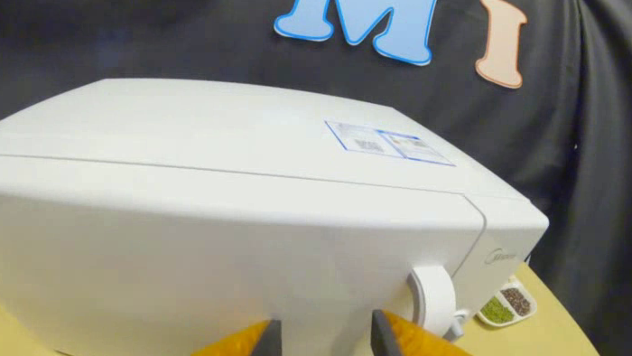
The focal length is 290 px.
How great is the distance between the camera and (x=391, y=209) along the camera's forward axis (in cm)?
12.5

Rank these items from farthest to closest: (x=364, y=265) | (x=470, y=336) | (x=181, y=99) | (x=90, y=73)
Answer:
(x=90, y=73), (x=470, y=336), (x=181, y=99), (x=364, y=265)

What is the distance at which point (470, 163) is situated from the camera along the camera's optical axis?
227mm

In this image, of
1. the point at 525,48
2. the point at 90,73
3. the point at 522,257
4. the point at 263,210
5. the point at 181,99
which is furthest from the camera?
the point at 525,48

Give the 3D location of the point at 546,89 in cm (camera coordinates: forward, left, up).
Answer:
(66.0, -72.9, 33.7)

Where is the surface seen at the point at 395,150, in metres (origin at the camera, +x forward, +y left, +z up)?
(0.207, -0.059, 0.024)

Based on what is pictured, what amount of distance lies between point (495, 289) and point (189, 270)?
0.711ft

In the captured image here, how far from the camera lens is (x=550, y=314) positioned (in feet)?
1.212

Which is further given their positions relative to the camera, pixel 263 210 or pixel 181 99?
pixel 181 99

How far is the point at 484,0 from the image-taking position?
0.528m

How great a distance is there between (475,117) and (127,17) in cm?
85.8

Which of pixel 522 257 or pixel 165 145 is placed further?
pixel 522 257

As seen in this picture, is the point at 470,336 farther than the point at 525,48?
No

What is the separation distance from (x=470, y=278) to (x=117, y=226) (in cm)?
20.1

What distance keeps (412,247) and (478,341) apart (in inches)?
14.35

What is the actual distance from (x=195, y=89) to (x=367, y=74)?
0.429 metres

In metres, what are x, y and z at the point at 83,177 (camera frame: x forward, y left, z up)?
(0.095, 0.100, 0.002)

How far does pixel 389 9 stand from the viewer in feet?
1.706

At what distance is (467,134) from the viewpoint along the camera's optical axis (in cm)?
70.2

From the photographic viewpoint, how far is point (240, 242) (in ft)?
0.362

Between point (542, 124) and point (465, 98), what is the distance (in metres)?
0.340

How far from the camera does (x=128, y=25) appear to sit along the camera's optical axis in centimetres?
39.0

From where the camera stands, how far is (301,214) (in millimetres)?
111
